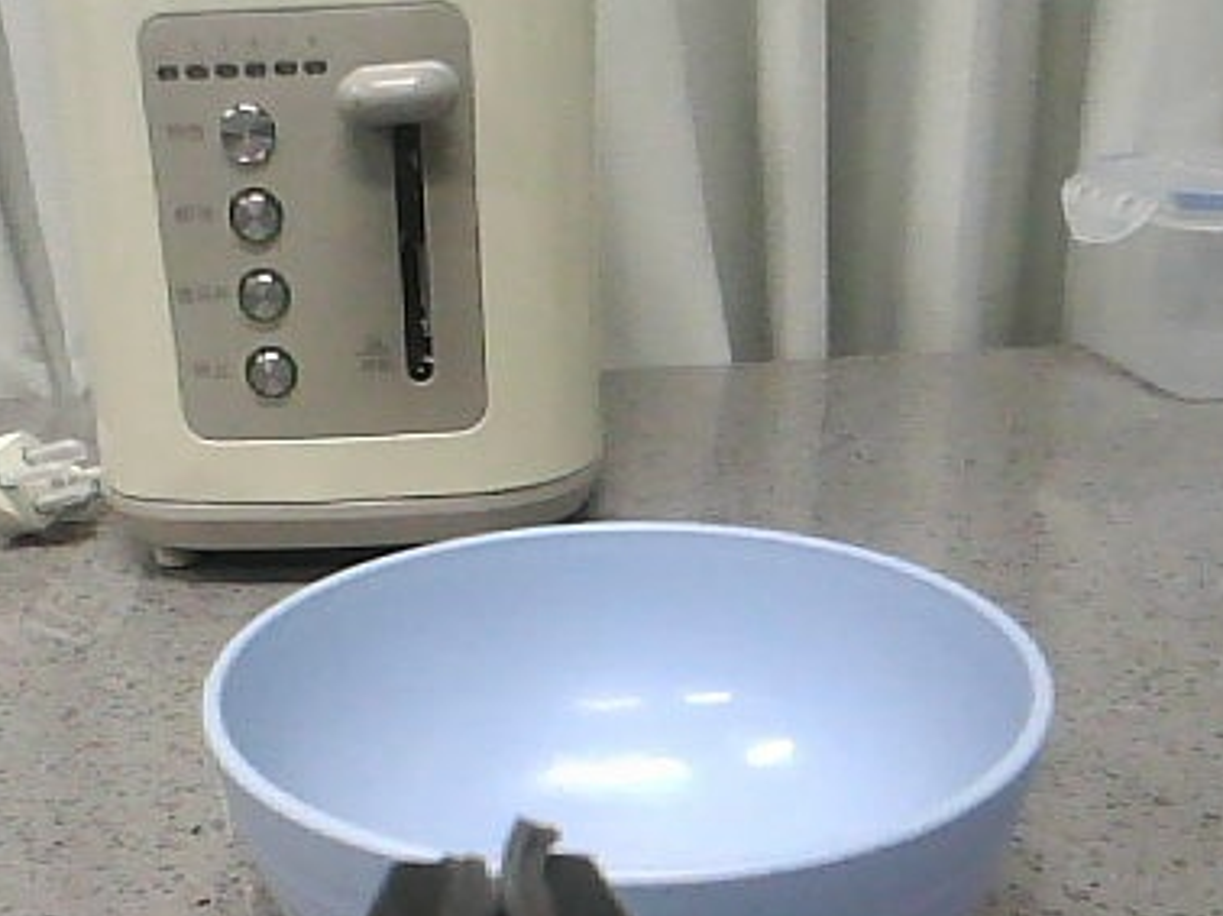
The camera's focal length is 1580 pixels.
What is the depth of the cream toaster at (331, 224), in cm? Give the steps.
Actual size ≈ 13.9 cm
Opposite edges: (73, 228), (591, 220)
Size in the image = √((591 − 73)² + (228 − 220)²) = 518 px
Depth = focal length × actual size ÷ size in the image = 1580 × 13.9 ÷ 518 = 42.4 cm
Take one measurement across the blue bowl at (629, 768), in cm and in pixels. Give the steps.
Actual size ≈ 12.6 cm
Opposite edges: (215, 666), (1000, 847)
Size in the image = √((1000 − 215)² + (847 − 666)²) = 806 px
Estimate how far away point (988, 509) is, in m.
0.491
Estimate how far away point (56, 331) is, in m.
0.690
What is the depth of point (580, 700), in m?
0.318
